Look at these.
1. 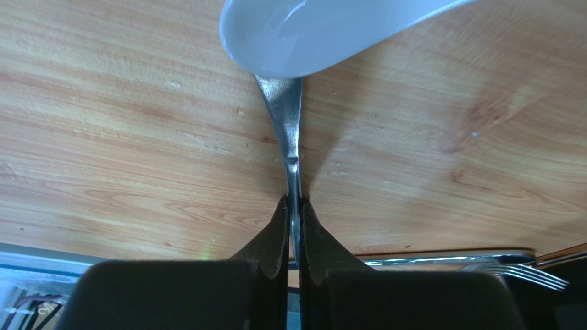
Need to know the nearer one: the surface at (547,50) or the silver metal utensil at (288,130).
surface at (547,50)

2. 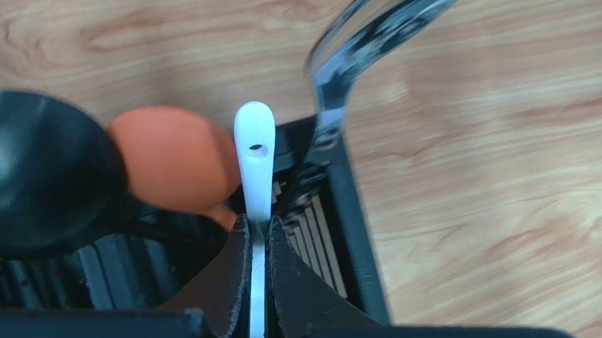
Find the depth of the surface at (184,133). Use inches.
4.9

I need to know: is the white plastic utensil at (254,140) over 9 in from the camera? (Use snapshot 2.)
No

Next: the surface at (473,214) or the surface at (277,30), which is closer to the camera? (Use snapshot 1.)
surface at (277,30)

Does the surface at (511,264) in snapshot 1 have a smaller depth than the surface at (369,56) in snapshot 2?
No

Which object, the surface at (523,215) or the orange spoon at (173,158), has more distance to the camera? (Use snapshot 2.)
surface at (523,215)

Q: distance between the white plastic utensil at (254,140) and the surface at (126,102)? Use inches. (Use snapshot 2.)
7.1

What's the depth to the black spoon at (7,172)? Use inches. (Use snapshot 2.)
4.2

